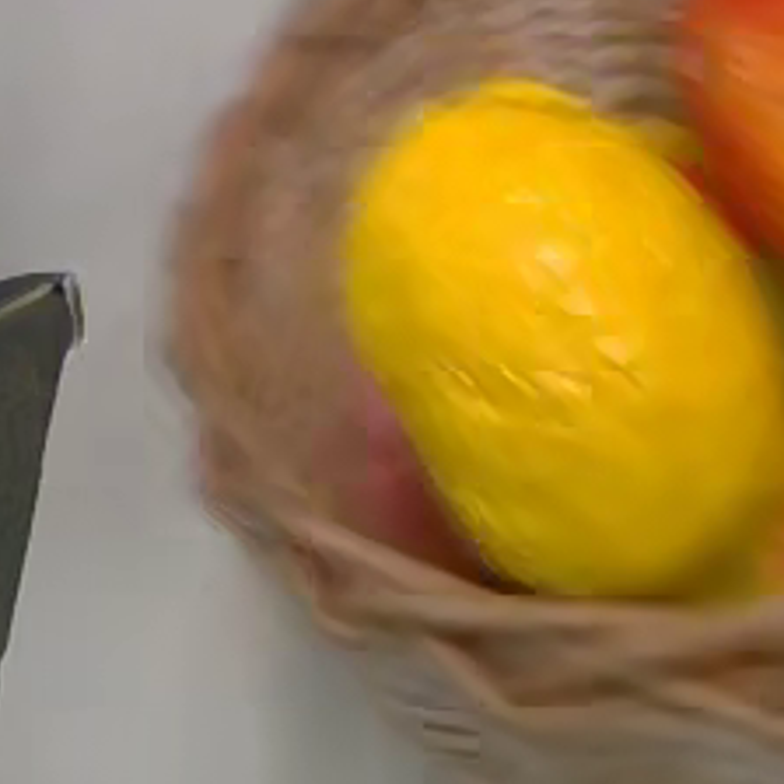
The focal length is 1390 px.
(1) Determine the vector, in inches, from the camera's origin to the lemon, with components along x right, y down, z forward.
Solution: (0.5, 0.7, 7.5)
